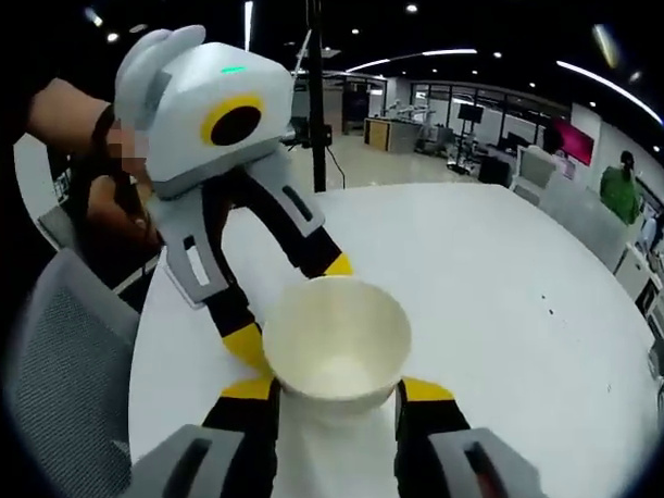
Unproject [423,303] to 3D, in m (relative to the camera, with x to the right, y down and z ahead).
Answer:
(0.117, 0.069, 0.268)

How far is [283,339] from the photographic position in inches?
4.33

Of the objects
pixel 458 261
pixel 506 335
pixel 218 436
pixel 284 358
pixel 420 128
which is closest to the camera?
pixel 218 436

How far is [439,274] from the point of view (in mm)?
314

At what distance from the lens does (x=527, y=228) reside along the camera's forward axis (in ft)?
1.548

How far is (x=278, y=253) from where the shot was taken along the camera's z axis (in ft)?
1.159

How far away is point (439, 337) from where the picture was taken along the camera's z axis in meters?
0.226

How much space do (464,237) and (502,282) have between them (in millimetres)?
131

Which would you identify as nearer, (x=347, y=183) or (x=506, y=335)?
(x=506, y=335)

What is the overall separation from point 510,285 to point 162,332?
52.5 centimetres

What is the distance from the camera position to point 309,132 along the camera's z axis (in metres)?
0.581

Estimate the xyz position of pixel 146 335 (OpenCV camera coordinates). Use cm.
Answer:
(-25.0, 10.8, 21.2)

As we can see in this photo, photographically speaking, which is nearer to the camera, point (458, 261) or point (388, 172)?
point (458, 261)

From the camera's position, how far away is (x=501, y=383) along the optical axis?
0.543ft

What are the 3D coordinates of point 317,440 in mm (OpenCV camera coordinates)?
(-13, 159, 141)

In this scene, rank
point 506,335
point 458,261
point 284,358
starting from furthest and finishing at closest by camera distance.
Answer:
1. point 458,261
2. point 506,335
3. point 284,358

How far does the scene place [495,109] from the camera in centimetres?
351.6

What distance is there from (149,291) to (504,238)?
711 mm

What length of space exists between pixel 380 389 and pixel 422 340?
17.5cm

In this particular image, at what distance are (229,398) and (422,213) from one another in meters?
0.497

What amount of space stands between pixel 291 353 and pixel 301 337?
1.1 cm

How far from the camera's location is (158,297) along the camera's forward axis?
0.270 metres
